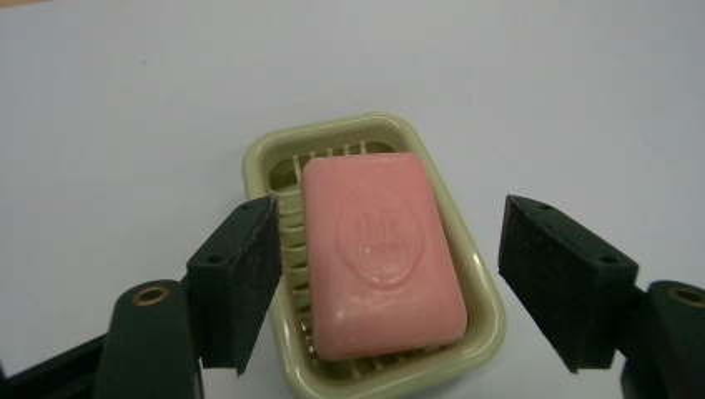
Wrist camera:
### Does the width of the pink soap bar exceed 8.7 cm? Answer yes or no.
No

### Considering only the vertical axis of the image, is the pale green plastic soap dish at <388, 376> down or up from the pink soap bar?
Down

